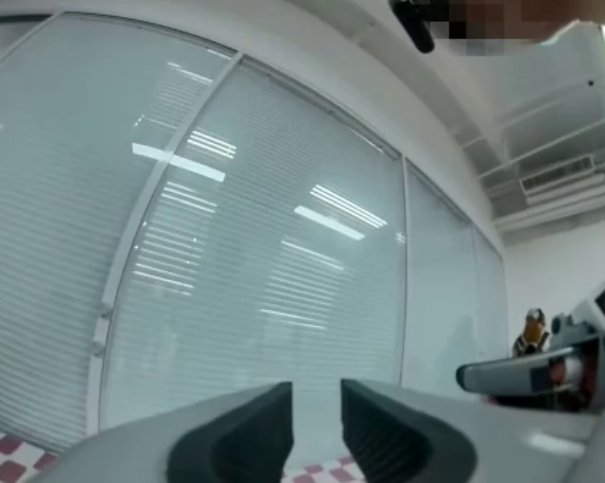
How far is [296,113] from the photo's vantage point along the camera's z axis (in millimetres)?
1047

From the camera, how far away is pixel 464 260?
1577mm

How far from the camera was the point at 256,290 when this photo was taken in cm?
68.8

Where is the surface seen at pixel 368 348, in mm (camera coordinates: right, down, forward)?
(289, 459, 842)

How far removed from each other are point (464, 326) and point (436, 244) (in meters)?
0.69

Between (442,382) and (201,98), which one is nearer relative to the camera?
(201,98)

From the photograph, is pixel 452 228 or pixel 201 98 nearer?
pixel 201 98

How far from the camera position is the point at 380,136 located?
134.2cm

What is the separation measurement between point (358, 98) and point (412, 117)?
74.3cm

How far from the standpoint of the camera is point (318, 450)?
0.59m

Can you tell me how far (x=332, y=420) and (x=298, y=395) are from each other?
20.2cm

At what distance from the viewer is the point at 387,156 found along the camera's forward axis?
136.2 cm

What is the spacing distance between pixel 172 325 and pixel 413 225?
4.392ft

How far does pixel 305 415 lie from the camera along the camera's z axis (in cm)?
62.0

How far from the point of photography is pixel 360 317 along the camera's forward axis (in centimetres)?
86.5

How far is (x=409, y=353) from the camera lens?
962 mm

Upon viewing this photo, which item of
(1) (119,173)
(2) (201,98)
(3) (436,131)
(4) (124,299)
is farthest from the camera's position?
(3) (436,131)

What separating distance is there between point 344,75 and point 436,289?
1.64 m

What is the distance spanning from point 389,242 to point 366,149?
58.8 cm

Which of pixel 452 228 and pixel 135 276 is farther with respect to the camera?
pixel 452 228

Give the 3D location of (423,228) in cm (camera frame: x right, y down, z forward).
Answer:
(79.8, -10.3, 133.3)

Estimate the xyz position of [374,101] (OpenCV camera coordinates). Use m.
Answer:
(0.536, -1.089, 1.513)

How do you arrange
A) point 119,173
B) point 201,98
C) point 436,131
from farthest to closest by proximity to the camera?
point 436,131 > point 201,98 > point 119,173
